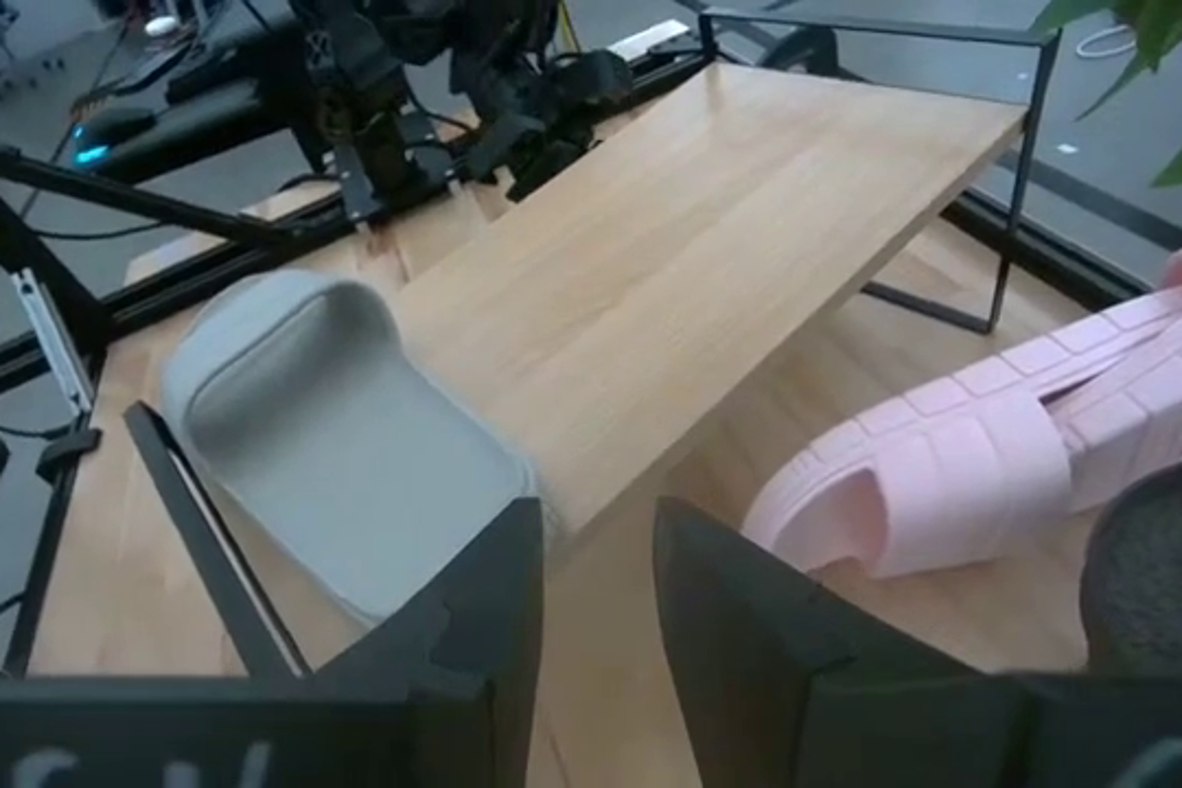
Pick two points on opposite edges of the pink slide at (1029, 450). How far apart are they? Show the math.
Physical size: about 7.0 cm
Opposite edges: (983, 359), (1063, 517)
Size in pixels = sqrt((1063 - 983)^2 + (517 - 359)^2) = 177 px
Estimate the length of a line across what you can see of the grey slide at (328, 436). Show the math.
Physical size: about 8.4 cm
Opposite edges: (244, 512), (411, 364)
Size in pixels = sqrt((411 - 244)^2 + (512 - 364)^2) = 223 px
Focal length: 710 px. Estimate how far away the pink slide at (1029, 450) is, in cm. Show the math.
Distance from the camera = focal length * physical size / size in pixels = 710 * 7.0 / 177 = 28.1 cm
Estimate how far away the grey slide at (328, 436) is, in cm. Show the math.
Distance from the camera = focal length * physical size / size in pixels = 710 * 8.4 / 223 = 26.7 cm
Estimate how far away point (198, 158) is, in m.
1.038
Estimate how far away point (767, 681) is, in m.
0.067
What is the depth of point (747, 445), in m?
0.428
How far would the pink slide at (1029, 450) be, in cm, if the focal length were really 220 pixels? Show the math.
Distance from the camera = focal length * physical size / size in pixels = 220 * 7.0 / 177 = 8.7 cm
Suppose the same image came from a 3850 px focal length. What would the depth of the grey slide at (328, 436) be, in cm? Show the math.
Distance from the camera = focal length * physical size / size in pixels = 3850 * 8.4 / 223 = 145.0 cm
